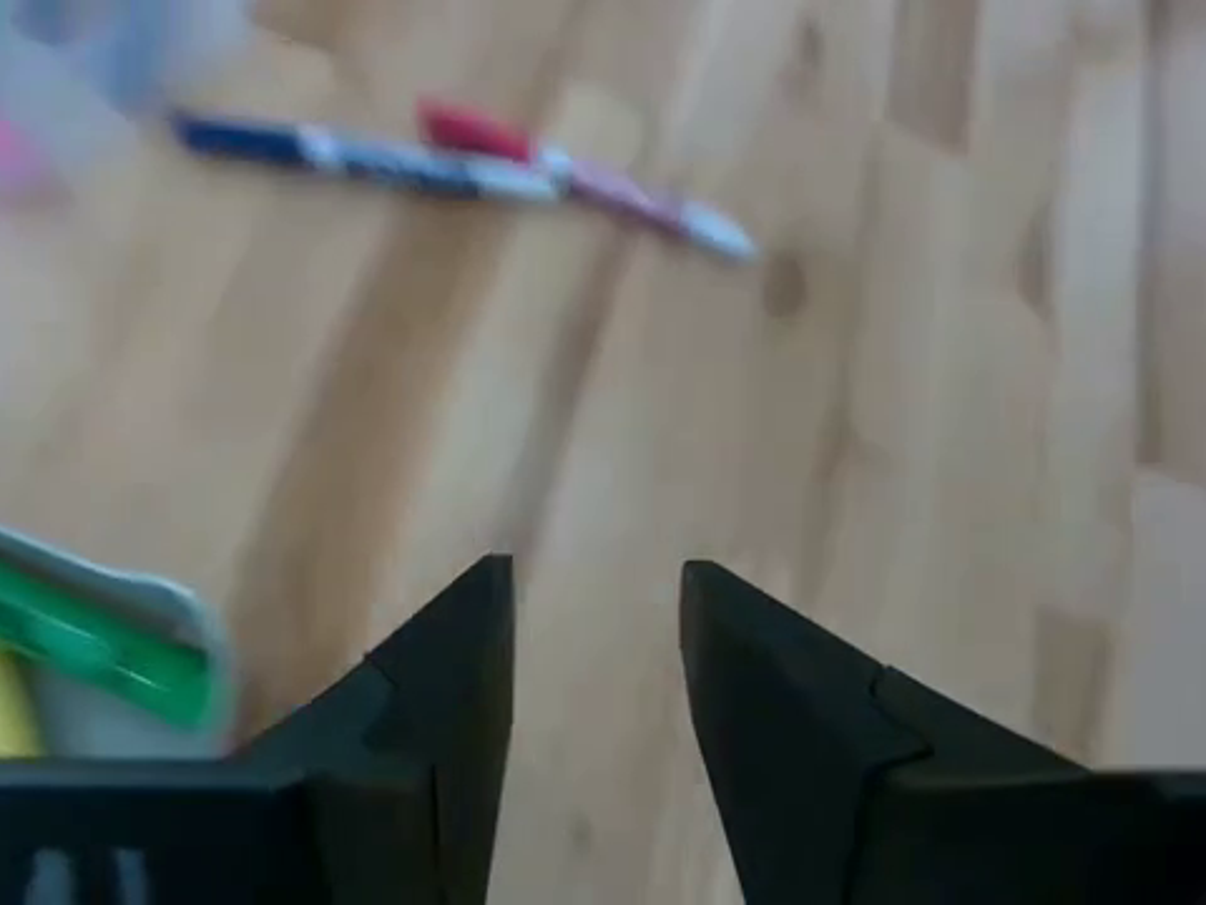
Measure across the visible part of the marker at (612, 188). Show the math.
Real size ≈ 13.7 cm
Opposite edges: (418, 114), (751, 241)
Size in pixels = √((751 − 418)² + (241 − 114)²) = 356 px
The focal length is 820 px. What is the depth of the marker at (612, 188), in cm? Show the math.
Distance from the camera = focal length × real size / size in pixels = 820 × 13.7 / 356 = 31.6 cm
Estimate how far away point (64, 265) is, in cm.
26.9
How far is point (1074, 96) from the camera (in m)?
0.386
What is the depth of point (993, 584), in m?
0.295
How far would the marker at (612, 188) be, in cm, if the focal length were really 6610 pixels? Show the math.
Distance from the camera = focal length × real size / size in pixels = 6610 × 13.7 / 356 = 254.4 cm
